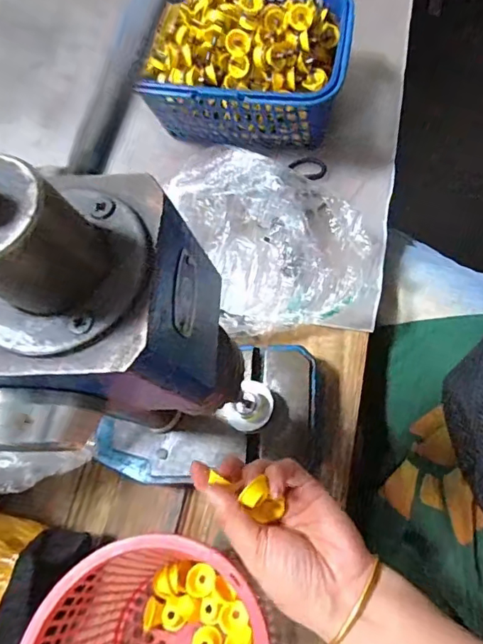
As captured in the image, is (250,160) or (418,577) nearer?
(418,577)

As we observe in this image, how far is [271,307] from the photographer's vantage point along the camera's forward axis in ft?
1.759

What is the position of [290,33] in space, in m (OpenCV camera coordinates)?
(0.056, -0.313, 0.502)

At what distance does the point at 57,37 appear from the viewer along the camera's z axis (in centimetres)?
71.7

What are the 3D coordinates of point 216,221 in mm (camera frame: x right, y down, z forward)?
(-20, -119, 565)

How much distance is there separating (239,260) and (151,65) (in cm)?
22.6

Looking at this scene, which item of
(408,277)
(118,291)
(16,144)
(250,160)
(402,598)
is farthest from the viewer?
(16,144)

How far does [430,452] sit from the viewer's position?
0.451 metres

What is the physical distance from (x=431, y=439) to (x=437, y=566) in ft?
0.343

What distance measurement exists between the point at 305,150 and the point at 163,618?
1.610 ft

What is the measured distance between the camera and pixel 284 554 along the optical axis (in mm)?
330

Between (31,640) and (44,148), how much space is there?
1.707 ft

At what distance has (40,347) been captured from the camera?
0.519 feet

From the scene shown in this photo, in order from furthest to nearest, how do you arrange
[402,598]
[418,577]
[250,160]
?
1. [250,160]
2. [418,577]
3. [402,598]

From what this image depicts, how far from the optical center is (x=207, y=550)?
0.394 m

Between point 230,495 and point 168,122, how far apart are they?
1.393 ft

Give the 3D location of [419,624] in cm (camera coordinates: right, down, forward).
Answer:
(11.1, 17.9, 30.1)

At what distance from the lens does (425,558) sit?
430 mm

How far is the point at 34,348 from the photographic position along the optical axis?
15.8 cm

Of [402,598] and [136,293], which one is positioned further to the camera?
[402,598]

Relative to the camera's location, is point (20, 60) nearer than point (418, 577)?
No

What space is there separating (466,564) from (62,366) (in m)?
0.370

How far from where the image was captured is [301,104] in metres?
0.475
